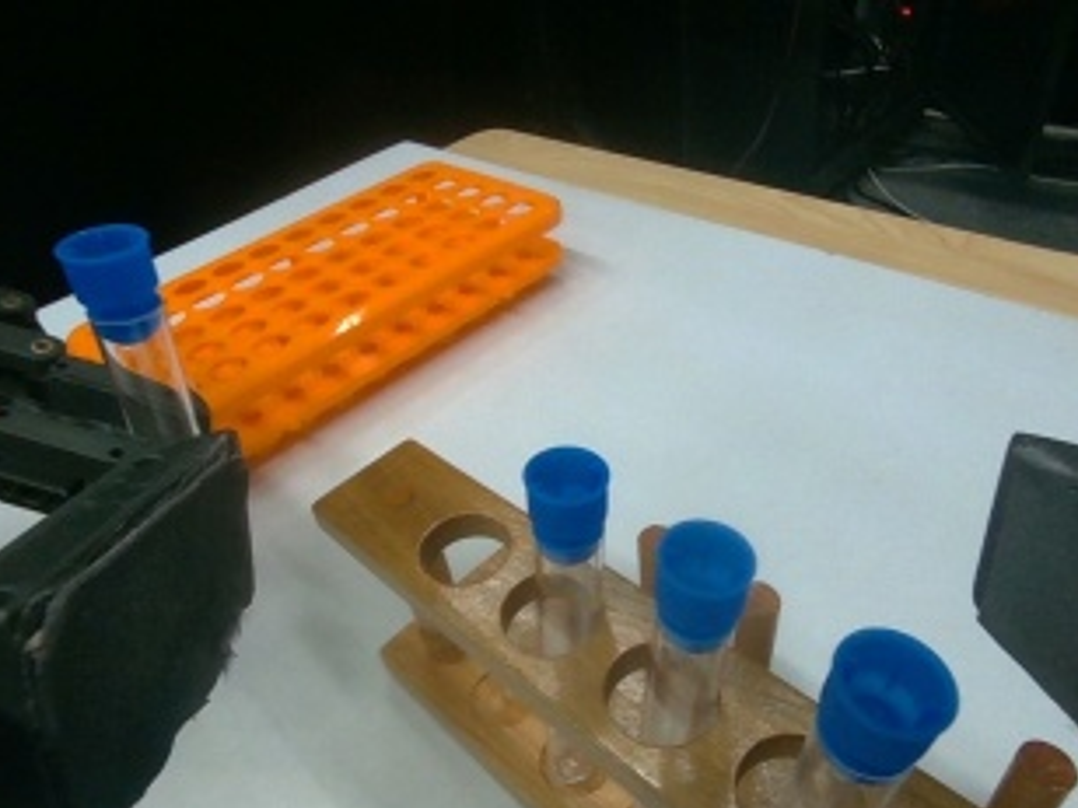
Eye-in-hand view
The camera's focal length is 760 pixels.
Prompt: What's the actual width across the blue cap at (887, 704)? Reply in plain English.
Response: To fit around the blue cap at (887, 704), the fingers should spread 2.0 cm.

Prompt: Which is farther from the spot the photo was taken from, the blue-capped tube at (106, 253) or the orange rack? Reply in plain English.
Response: Measured from the camera, the farther of the blue-capped tube at (106, 253) and the orange rack is the orange rack.

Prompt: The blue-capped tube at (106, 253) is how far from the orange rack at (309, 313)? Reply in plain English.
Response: distance from the orange rack at (309, 313) to the blue-capped tube at (106, 253) is roughly 21.8 cm

